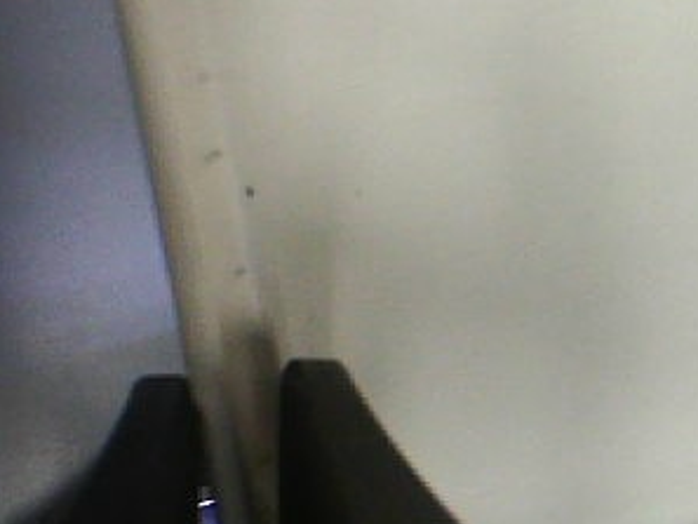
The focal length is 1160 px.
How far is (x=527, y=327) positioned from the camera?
5.98 inches

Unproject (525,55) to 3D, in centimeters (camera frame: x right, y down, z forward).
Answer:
(2.3, -2.7, 15.3)

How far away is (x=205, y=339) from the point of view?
0.133m

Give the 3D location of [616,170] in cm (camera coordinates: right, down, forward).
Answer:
(3.5, -1.2, 15.8)

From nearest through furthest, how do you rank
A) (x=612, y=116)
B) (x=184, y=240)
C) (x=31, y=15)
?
(x=184, y=240), (x=612, y=116), (x=31, y=15)

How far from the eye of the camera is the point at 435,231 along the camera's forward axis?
149mm

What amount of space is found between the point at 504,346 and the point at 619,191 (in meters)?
0.027

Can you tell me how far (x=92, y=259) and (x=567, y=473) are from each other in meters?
0.909

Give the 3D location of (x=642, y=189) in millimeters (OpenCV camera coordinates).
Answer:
(38, -10, 159)

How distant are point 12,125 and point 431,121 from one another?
89.0cm

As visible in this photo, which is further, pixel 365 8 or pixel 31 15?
pixel 31 15

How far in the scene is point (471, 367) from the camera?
149 mm

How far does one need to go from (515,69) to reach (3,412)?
0.943 m

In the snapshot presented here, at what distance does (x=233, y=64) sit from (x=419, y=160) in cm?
2.7

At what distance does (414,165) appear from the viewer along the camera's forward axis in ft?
0.487

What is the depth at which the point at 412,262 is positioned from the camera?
0.147m

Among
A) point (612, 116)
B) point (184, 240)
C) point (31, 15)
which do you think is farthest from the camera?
point (31, 15)

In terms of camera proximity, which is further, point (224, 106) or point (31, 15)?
point (31, 15)

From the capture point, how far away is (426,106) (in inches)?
5.88

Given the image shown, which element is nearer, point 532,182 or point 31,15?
point 532,182

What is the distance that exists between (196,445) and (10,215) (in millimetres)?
941

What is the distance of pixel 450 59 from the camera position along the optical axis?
15.0cm

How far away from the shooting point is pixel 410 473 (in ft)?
0.313
